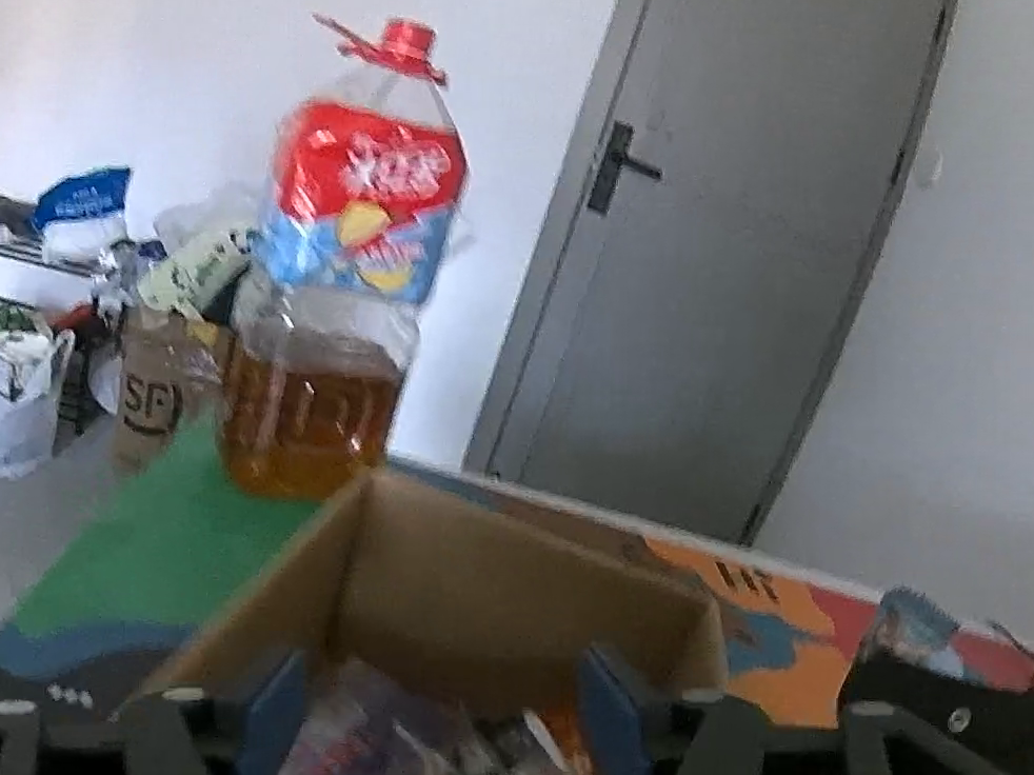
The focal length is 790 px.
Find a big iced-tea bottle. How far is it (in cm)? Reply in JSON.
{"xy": [370, 163], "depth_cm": 39.3}
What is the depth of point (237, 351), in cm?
44.7
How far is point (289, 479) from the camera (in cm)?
46.7
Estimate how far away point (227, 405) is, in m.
0.455
